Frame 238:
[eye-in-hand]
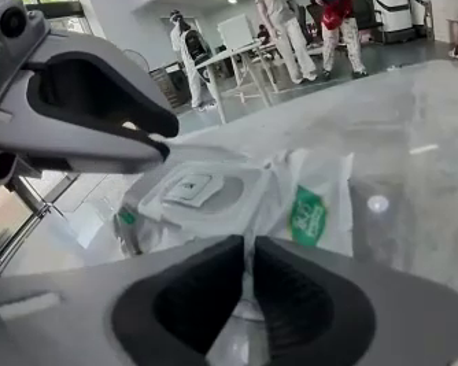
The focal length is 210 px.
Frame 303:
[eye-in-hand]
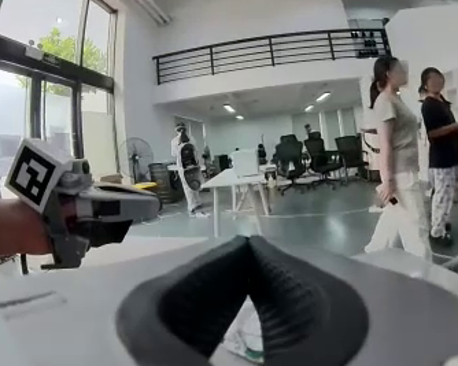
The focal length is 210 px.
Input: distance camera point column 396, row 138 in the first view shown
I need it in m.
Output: 0.17 m from the camera.
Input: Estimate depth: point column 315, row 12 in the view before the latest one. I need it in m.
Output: About 2.57 m.
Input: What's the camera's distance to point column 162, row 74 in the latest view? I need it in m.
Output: It's 4.89 m away.
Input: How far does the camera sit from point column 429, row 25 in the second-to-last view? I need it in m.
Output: Close to 1.88 m.
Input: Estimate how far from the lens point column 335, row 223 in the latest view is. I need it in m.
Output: Depth: 2.43 m.
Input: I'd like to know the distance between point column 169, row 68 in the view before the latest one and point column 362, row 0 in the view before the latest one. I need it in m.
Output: About 4.02 m, straight-line.
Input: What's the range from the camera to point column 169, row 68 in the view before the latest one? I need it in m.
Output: Point column 169, row 68 in the view before the latest one sits about 3.69 m away.
